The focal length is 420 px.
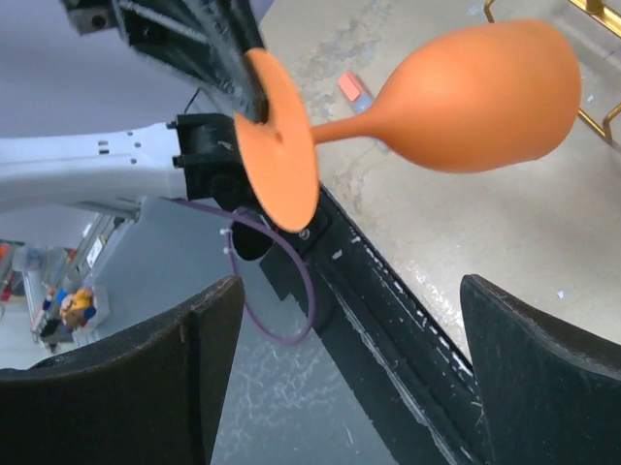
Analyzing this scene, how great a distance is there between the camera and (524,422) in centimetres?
9.0

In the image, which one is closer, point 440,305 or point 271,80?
point 271,80

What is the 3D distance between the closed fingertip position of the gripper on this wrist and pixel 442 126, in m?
0.09

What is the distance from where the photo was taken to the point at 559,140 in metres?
0.22

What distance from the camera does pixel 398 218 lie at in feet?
1.41

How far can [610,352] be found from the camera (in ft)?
0.24

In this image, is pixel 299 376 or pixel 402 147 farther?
pixel 299 376

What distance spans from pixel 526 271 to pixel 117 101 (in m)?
0.63

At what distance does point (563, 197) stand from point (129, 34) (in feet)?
1.06

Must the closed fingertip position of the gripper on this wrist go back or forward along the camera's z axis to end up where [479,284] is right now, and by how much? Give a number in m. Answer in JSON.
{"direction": "back", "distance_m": 0.022}

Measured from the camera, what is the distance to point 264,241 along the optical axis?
55.0cm

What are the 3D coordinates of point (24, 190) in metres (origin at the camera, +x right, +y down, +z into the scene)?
(-0.254, -0.038, 0.403)

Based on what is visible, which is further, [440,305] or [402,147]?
[440,305]

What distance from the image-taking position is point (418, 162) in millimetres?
212

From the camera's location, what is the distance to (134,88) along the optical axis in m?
0.68

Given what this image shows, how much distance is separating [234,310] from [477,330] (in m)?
0.08

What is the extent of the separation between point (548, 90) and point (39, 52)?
0.64 metres

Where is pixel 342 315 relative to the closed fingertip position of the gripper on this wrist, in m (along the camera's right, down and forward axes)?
(0.020, 0.071, 0.300)

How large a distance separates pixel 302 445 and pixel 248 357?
127mm

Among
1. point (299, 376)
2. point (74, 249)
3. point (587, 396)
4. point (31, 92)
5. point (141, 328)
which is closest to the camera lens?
point (587, 396)

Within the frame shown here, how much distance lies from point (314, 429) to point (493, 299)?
1.266ft

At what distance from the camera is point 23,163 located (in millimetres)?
397

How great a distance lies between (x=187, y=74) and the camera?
0.631 feet

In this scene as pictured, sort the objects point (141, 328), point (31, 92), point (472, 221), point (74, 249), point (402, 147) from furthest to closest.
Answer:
point (74, 249), point (31, 92), point (472, 221), point (402, 147), point (141, 328)

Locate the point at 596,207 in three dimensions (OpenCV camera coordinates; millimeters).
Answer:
(226, -20, 309)

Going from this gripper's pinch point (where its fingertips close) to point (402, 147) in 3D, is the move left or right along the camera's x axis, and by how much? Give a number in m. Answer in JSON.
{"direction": "right", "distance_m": 0.031}

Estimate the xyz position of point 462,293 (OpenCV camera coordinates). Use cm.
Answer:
(5.4, 2.2, 14.5)
